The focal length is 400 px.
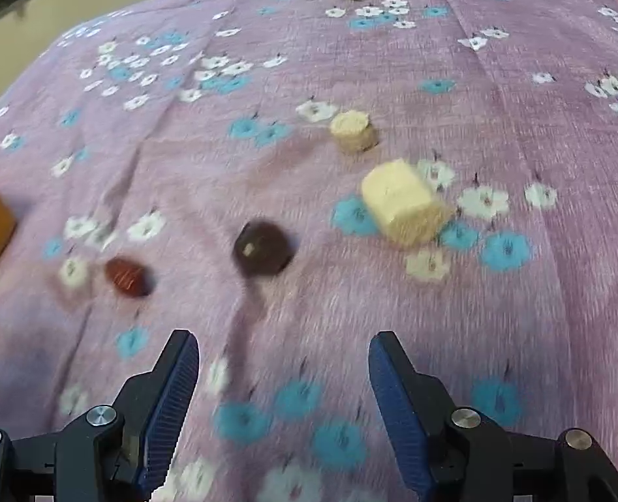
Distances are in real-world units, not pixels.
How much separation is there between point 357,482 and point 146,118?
30.0cm

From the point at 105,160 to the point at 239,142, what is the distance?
11.2 cm

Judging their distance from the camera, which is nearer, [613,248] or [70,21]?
[613,248]

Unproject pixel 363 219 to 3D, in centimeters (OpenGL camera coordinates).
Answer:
(2.8, 1.6, -20.1)

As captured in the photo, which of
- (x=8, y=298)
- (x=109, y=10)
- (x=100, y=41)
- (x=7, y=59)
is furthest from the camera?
(x=7, y=59)

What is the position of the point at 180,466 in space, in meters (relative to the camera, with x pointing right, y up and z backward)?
(-0.052, -0.090, -0.144)

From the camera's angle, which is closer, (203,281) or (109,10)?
(203,281)

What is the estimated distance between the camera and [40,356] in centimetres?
18.6

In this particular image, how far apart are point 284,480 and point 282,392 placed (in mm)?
37

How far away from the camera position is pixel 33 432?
159mm

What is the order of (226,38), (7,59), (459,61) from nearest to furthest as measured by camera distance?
(459,61)
(226,38)
(7,59)

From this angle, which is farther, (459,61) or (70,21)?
(70,21)

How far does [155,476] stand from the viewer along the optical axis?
0.229ft

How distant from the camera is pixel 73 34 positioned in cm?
53.3

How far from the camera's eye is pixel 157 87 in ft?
1.092

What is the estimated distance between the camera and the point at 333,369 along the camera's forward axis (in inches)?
6.33

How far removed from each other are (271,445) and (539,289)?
134 mm

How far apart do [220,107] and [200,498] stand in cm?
25.8

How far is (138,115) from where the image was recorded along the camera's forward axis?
1.012ft

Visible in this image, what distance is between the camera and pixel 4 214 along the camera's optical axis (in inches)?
9.70

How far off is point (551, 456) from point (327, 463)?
0.091 metres

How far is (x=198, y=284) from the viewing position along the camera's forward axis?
0.194m

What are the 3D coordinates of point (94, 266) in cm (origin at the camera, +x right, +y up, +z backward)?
(-12.4, -1.0, -20.9)
